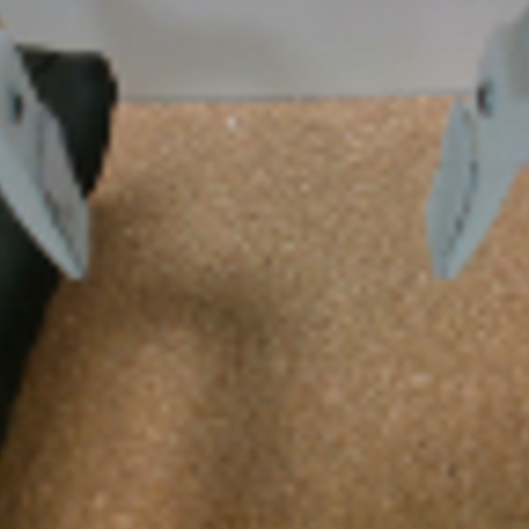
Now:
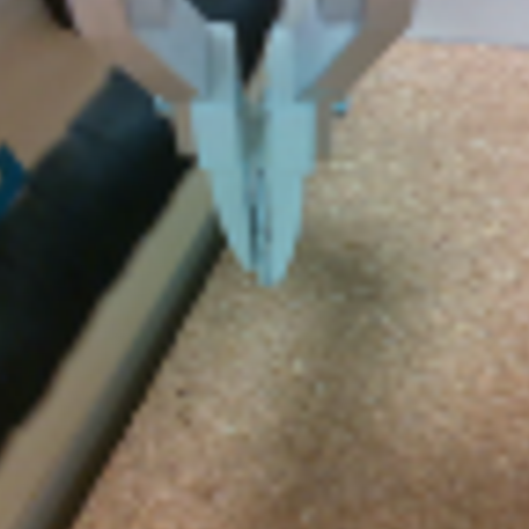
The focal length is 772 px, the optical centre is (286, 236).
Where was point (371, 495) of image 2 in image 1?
out of view
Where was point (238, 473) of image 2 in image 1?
out of view
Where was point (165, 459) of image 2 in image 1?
out of view
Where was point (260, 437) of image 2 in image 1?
out of view
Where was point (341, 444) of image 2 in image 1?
out of view
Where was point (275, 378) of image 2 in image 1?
out of view
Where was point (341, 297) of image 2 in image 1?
out of view
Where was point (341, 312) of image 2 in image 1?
out of view
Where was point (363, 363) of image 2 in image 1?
out of view
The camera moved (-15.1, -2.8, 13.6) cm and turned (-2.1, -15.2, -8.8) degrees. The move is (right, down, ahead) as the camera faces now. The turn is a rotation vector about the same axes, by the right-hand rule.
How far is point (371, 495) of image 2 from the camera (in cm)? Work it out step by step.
Match in image 1: out of view, so can't triangulate
Depth by eye ≈ 26.4 cm
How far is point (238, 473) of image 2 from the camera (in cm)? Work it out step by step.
Match in image 1: out of view, so can't triangulate
Depth by eye ≈ 27.7 cm
